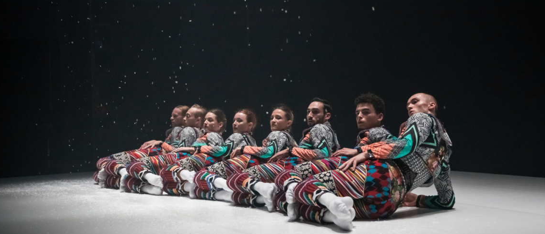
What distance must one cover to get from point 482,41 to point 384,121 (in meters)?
1.98

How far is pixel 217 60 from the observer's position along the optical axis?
358 inches

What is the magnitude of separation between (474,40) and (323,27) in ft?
8.25

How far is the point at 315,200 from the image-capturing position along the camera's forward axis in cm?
338

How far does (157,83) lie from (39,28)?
2.11m

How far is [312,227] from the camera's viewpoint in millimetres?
3466

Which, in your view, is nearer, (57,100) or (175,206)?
(175,206)

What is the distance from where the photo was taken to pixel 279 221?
12.5 ft

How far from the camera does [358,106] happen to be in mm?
4059

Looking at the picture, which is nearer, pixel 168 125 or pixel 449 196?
pixel 449 196

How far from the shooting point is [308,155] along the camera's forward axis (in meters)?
4.47

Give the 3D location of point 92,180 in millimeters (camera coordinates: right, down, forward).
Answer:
(-2632, 928, 7373)

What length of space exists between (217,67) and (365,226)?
609cm

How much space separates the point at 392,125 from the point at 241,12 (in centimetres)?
333

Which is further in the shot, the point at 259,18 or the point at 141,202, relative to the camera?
the point at 259,18

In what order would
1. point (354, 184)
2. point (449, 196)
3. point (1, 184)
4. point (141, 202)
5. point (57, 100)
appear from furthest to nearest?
point (57, 100) > point (1, 184) > point (141, 202) > point (449, 196) > point (354, 184)

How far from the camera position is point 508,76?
270 inches

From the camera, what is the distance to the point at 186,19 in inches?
362

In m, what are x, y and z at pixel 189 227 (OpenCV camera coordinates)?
(-0.60, 0.80, 3.64)

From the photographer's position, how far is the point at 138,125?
909 centimetres

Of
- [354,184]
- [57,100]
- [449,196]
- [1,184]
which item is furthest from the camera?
[57,100]

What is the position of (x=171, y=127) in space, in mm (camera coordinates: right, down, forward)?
(-1876, 187, 9298)

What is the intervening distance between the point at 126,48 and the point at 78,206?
4.78 m
